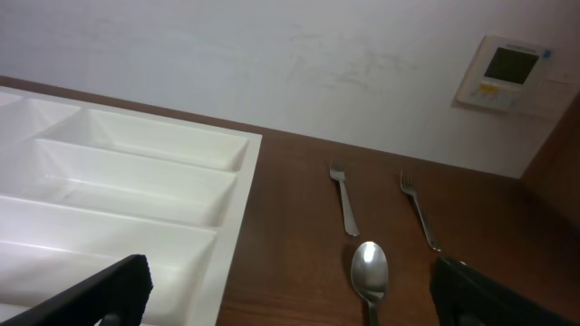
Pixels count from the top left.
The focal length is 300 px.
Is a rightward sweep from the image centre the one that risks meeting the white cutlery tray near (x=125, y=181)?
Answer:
No.
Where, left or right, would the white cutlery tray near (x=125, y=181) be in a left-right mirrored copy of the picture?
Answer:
Right.
